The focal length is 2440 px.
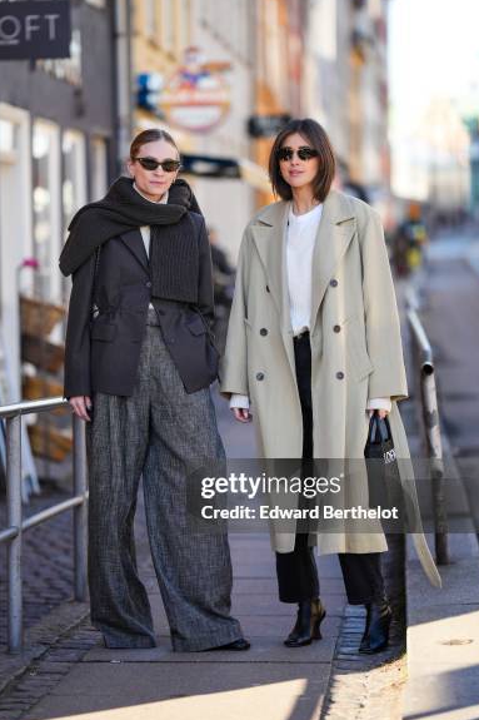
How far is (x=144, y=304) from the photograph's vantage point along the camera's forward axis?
8113 millimetres

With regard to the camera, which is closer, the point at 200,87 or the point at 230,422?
the point at 230,422

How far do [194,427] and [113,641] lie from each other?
82cm

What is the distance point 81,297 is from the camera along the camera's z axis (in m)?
8.16

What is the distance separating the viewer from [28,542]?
491 inches

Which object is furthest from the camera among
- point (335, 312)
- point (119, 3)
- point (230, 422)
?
point (119, 3)

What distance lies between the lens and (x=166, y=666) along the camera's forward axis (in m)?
8.00

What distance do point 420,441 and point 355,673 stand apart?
797cm

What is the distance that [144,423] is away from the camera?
8217mm

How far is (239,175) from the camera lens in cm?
3232

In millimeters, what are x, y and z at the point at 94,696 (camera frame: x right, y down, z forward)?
(-443, 1027, 7430)

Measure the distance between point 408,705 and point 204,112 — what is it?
72.7ft

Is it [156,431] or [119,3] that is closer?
[156,431]

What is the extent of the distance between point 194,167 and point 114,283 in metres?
23.8

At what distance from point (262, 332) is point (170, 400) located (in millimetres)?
405

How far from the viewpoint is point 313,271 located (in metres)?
7.94

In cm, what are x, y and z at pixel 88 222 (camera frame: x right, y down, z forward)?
(-51, -46, 821)

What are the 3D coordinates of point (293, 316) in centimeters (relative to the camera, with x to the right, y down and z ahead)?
(18, -14, 797)

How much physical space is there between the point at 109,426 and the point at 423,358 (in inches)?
120

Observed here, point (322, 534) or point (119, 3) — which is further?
point (119, 3)

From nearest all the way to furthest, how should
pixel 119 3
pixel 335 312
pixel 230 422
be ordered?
pixel 335 312 < pixel 230 422 < pixel 119 3

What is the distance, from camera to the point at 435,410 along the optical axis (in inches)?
405

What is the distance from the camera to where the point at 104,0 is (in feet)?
82.6
